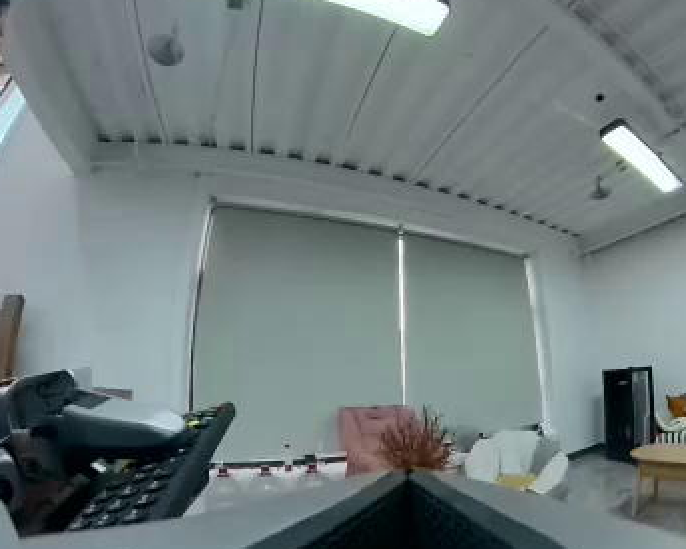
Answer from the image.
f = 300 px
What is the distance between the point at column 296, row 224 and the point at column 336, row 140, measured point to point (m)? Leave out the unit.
0.82
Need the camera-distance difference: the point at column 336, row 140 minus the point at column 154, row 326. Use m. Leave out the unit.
0.38
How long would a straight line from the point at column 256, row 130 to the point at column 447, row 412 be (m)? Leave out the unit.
2.94
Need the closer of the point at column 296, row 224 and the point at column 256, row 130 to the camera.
point at column 256, row 130
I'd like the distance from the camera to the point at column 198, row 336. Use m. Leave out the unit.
2.34
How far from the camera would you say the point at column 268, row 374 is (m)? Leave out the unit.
2.35
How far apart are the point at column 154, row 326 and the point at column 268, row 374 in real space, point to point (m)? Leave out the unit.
0.93
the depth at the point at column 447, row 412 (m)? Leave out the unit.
2.49
